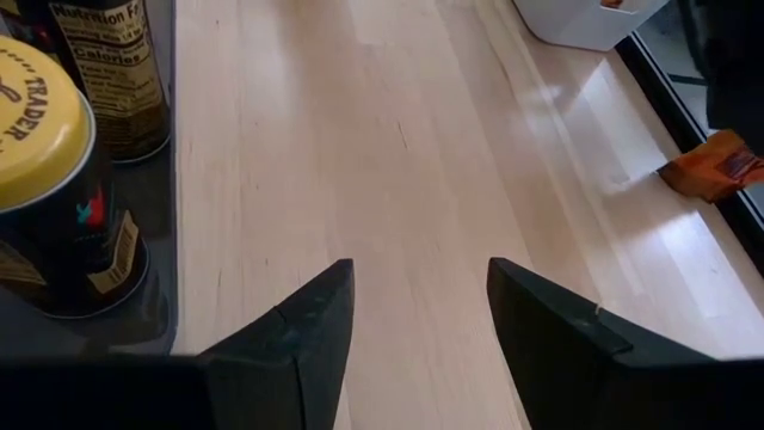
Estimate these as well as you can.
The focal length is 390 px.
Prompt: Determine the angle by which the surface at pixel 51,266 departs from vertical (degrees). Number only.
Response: 2

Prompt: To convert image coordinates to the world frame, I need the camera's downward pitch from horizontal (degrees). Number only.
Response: 56

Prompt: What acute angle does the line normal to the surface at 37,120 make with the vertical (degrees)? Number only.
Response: 18

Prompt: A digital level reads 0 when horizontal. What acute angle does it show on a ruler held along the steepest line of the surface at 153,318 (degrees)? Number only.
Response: 3

